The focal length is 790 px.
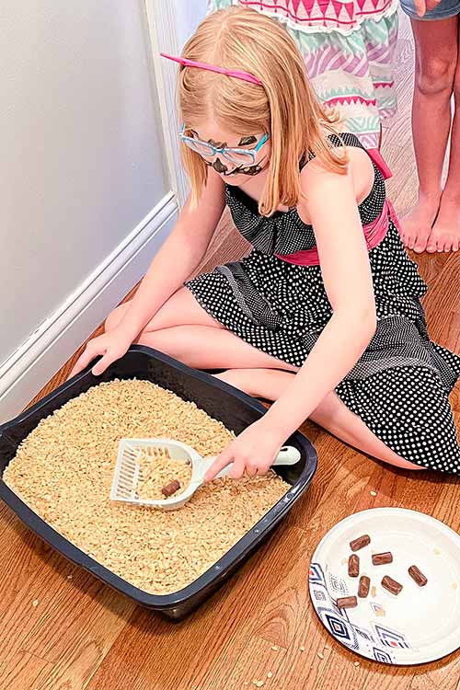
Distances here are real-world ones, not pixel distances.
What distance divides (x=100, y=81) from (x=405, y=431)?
87 centimetres

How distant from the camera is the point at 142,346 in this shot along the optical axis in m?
1.42

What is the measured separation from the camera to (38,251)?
148cm

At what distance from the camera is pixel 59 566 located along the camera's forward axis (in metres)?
1.24

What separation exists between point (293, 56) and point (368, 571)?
757mm

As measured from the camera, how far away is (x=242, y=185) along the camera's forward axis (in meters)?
1.32

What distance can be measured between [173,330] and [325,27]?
629 mm

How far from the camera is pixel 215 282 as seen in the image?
151cm

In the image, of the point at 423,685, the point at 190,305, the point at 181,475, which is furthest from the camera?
the point at 190,305

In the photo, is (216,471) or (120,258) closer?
(216,471)

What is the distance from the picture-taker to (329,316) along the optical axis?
1415mm

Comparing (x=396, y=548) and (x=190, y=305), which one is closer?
(x=396, y=548)

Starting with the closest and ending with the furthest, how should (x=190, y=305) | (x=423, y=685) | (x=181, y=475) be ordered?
(x=423, y=685) → (x=181, y=475) → (x=190, y=305)

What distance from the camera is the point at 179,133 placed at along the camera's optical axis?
115 cm

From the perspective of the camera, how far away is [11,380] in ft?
4.85

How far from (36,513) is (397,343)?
66cm

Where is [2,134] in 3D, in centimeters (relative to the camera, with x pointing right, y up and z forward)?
(-38, 35, 131)

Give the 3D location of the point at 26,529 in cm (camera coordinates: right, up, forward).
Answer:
(-33, -30, 129)

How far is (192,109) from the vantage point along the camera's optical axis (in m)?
1.09

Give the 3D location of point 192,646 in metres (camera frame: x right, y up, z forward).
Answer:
(-0.05, -0.43, 1.12)

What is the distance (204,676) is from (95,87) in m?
1.06

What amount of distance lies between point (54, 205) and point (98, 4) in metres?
0.38

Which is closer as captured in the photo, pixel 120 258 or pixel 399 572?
pixel 399 572
